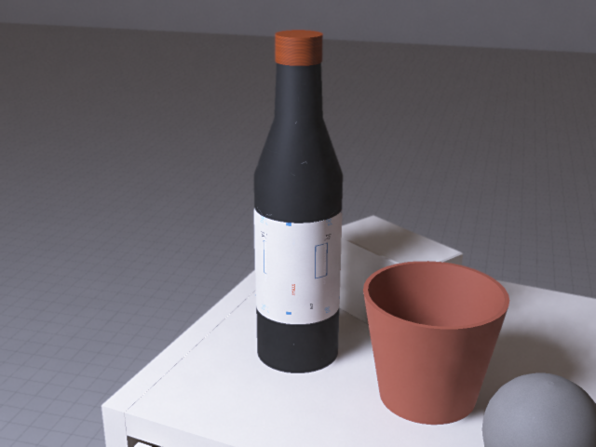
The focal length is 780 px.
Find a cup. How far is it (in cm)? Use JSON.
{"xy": [432, 356], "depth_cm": 46.9}
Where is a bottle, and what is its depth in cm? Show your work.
Position in the image: (298, 217)
Edges: (298, 30), (298, 372)
Size in pixels = 372 - 30 = 342 px
True size ≈ 23.4 cm
Depth = focal length * true size / size in pixels = 780 * 23.4 / 342 = 53.4 cm
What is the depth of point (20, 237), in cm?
149.2
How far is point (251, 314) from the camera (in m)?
0.630
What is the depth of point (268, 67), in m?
2.944
